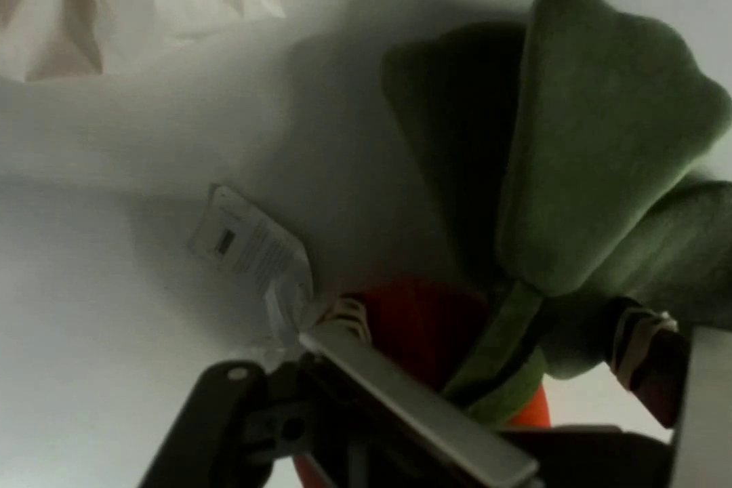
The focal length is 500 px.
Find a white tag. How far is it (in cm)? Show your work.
Position in the image: (248, 246)
Opposite edges: (207, 205), (305, 308)
Span in the image = √((305 − 207)² + (308 − 205)²) = 142 px
Real span ≈ 5.6 cm
Distance = focal length × real span ÷ span in the image = 500 × 5.6 ÷ 142 = 19.7 cm
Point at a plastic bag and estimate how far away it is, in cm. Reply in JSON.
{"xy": [28, 39], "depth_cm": 17.2}
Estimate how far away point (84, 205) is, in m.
0.213
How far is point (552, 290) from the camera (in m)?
0.128
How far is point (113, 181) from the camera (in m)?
0.206
